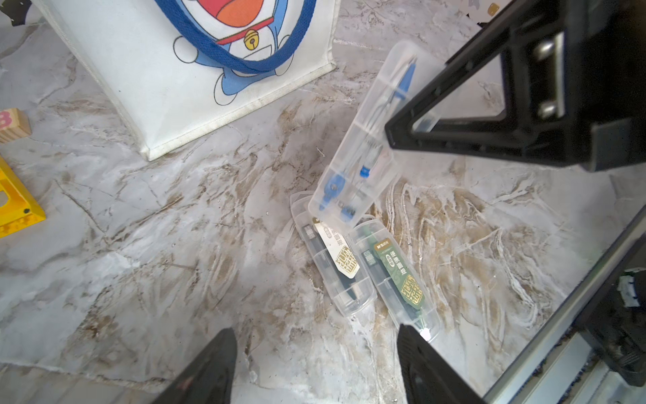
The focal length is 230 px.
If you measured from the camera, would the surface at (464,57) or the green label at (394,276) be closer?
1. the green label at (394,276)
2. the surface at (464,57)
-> 2.
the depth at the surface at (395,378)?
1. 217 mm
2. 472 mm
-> 1.
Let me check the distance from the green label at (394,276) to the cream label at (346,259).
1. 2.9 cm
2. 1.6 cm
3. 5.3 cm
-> 3.
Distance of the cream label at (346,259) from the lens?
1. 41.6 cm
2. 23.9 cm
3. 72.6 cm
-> 2.
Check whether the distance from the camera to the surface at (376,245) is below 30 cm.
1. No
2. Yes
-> 2.
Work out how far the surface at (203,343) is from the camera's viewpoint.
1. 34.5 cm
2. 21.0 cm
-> 2.
